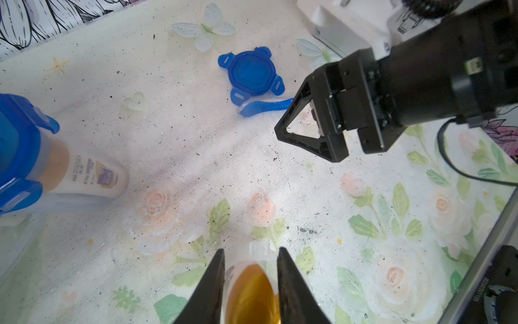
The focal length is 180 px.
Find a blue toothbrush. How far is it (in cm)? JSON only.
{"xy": [256, 107], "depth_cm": 30.5}
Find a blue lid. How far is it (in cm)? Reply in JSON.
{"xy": [251, 68], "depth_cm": 33.4}
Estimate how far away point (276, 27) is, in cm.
37.7
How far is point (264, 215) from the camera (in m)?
0.274
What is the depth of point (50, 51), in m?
0.302
